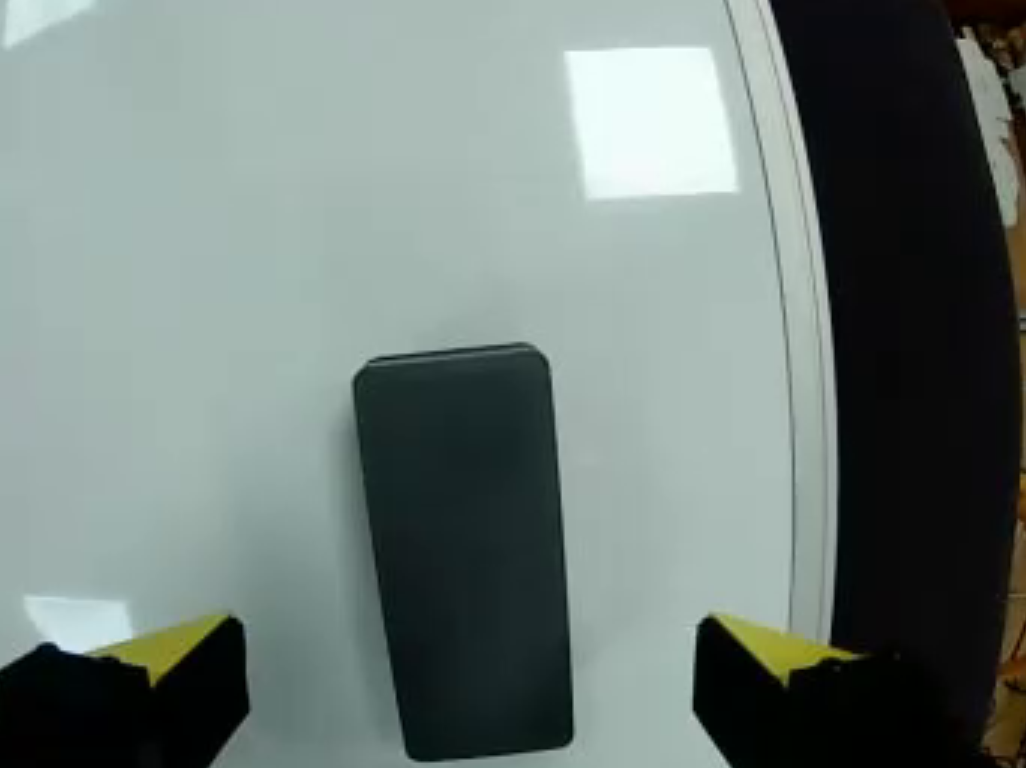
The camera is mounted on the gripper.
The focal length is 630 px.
3.2 centimeters wide hole, the eraser pass or not no
